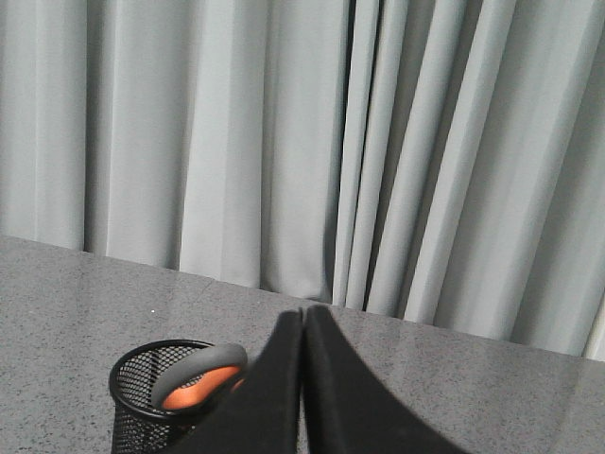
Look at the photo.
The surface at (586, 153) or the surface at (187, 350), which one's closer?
the surface at (187, 350)
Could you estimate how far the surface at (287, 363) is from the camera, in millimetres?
85 mm
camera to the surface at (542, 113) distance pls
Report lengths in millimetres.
651 mm
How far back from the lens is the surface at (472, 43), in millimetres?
642 mm
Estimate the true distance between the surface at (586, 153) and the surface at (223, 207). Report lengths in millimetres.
526 mm
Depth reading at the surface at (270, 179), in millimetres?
718 mm
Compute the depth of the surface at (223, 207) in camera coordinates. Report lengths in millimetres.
677 mm
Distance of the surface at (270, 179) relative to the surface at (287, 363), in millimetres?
641 mm
